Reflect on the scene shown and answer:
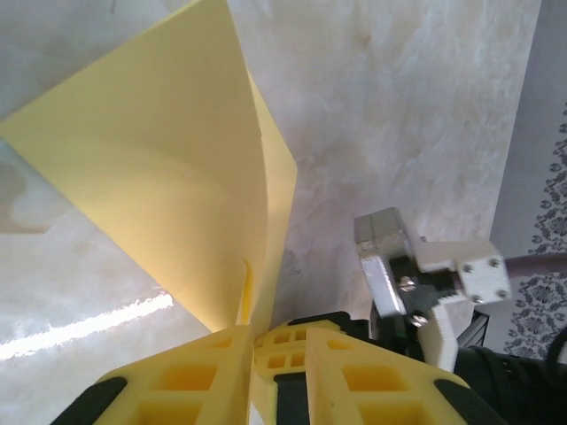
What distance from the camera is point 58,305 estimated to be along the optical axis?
13.1 centimetres

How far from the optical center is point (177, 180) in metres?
0.150

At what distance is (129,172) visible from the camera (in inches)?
5.36

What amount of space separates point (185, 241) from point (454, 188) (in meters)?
0.329

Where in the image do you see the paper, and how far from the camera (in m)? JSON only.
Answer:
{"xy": [178, 159], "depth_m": 0.147}

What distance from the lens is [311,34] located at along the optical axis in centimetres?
18.7

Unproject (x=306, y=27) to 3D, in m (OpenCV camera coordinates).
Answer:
(0.015, -0.100, 0.183)

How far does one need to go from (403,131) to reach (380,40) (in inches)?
2.98

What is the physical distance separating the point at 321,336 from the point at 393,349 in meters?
0.104

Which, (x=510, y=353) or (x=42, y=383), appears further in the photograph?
(x=510, y=353)

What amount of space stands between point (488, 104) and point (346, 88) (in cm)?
27.6

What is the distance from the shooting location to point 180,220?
0.513 ft

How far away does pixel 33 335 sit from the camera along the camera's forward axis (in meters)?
0.128

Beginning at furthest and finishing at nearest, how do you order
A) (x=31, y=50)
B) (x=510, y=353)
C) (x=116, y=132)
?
(x=510, y=353)
(x=116, y=132)
(x=31, y=50)

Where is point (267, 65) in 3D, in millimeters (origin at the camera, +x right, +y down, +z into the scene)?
(-5, -74, 172)

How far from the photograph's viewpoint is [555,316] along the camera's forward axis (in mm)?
576

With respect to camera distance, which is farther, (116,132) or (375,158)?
(375,158)

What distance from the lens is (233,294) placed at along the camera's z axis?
18.5cm
